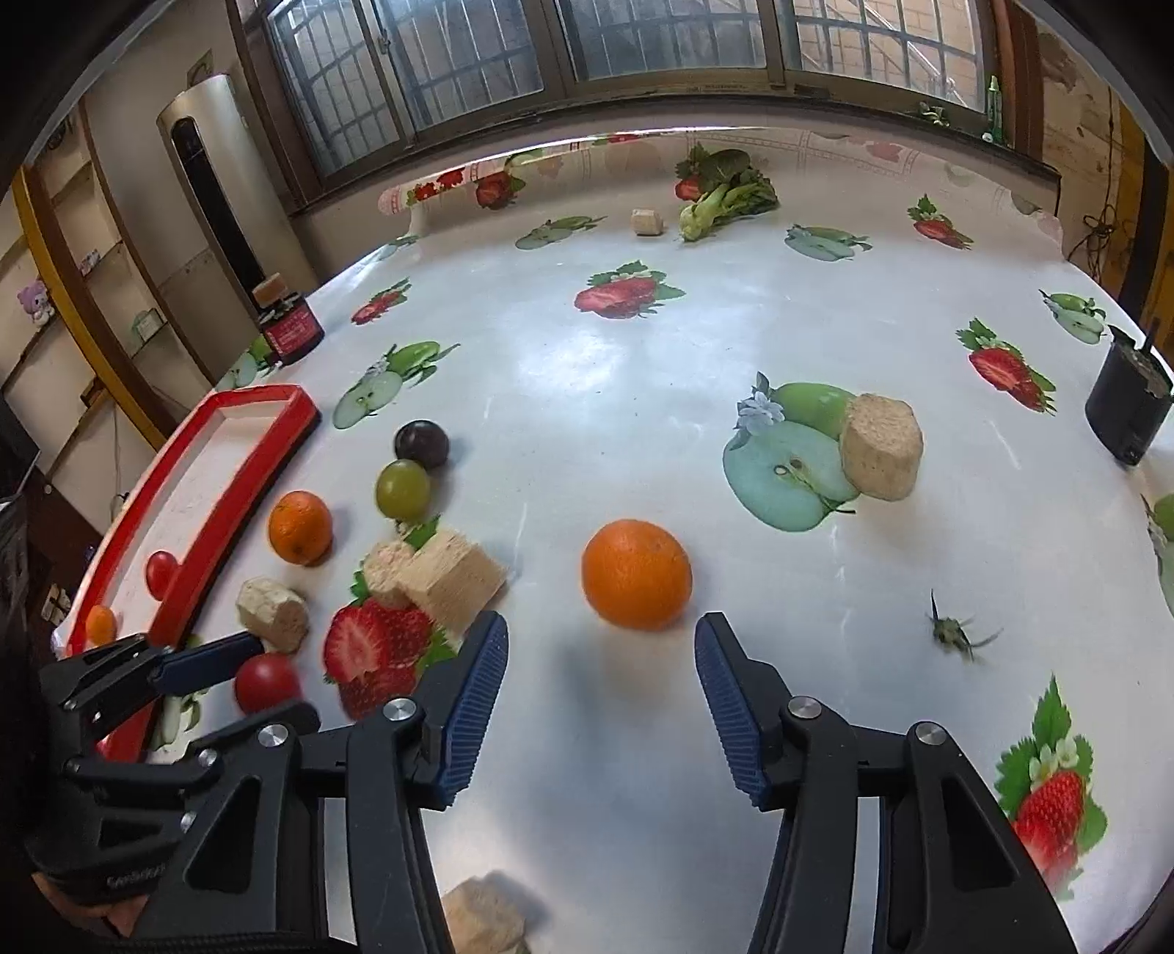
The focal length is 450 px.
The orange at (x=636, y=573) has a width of 1.4 inches.
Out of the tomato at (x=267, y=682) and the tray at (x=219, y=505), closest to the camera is the tomato.
